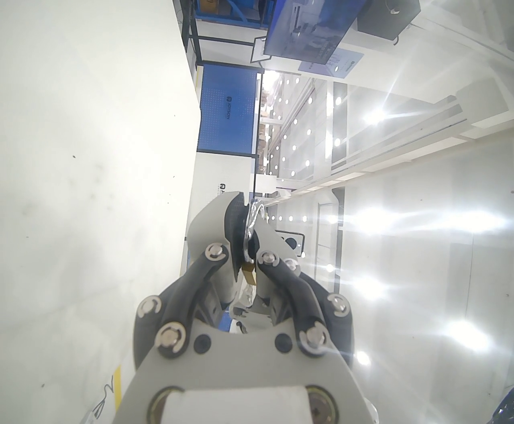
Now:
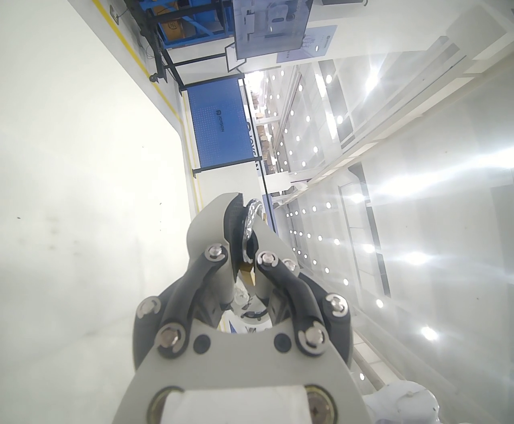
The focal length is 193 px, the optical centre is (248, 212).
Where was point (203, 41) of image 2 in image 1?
[235, 24]
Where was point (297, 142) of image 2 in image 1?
[292, 151]
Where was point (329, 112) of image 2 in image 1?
[329, 132]
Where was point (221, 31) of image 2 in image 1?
[256, 20]
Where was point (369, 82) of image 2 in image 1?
[374, 117]
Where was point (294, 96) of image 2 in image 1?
[302, 106]
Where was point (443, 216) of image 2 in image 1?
[402, 255]
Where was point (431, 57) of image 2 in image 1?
[435, 112]
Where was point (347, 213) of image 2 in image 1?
[320, 230]
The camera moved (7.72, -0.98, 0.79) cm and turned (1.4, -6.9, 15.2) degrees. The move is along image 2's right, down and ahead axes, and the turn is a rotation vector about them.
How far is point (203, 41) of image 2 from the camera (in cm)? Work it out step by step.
In image 1: (235, 24)
Lens distortion: too large to triangulate
Depth ≈ 230.9 cm
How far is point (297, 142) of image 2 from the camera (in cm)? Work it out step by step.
In image 1: (292, 151)
Lens distortion: small
Corrected for the turn = (292, 151) rotated by (-1.4, 6.9, -15.2) degrees = (299, 142)
Disparity in x = 299 - 297 = 2 px, too small to triangulate
Depth ≈ 592.1 cm
